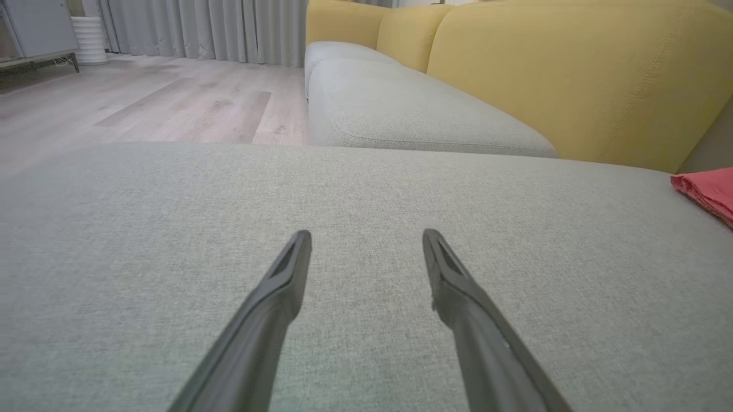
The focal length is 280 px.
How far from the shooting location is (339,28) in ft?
7.765

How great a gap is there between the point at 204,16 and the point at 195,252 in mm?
3708

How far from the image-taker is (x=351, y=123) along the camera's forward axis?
575 mm

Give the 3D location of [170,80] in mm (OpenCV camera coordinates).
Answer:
(-1484, -1048, 2059)

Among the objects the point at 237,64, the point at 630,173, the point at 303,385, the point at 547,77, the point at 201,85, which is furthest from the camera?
the point at 237,64

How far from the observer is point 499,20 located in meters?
0.941

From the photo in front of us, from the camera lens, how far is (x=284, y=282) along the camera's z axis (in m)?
0.085

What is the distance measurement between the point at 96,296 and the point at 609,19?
961mm

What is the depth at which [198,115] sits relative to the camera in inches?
58.90

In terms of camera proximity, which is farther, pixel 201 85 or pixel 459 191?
pixel 201 85

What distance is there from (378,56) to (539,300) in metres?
1.844

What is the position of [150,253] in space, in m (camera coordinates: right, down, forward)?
(-0.135, 0.022, 0.172)

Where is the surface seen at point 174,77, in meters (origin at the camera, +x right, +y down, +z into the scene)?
(-1.524, -1.125, 2.167)

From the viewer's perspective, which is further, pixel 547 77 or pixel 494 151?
pixel 547 77

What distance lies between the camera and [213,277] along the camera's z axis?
162 mm

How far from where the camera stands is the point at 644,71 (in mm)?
529

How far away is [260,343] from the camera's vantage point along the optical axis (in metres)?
0.068

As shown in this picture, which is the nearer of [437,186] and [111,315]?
[111,315]

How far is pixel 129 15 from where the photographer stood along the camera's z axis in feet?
8.657

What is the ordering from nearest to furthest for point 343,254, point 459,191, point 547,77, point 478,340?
point 478,340, point 343,254, point 459,191, point 547,77

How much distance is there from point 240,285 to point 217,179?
137 millimetres

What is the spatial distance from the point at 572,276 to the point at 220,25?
378.2 centimetres

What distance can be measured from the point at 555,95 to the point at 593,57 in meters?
0.114
